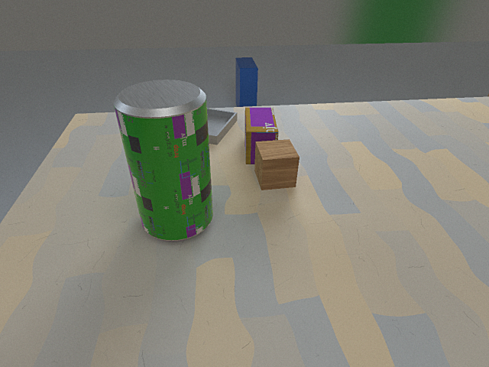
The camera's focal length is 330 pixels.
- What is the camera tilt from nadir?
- Approx. 54 degrees
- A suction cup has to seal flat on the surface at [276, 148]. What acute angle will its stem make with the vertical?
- Approx. 0 degrees
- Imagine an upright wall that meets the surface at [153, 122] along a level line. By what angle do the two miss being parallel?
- Approx. 0 degrees
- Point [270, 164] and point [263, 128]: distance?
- Approx. 6 cm
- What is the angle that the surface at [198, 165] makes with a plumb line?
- Approx. 0 degrees
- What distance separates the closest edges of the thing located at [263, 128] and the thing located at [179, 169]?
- Approx. 8 cm
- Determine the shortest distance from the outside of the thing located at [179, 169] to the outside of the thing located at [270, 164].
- Approx. 6 cm
